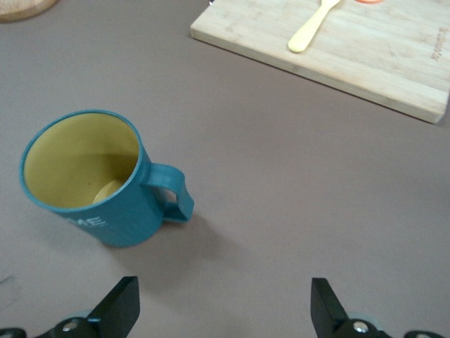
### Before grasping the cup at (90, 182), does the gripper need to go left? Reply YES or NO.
YES

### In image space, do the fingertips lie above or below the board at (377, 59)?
below

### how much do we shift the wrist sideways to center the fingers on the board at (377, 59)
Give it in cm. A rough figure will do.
17 centimeters right

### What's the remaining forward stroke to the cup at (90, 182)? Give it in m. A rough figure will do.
0.11 meters

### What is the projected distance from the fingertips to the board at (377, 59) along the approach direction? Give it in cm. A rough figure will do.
21 centimeters

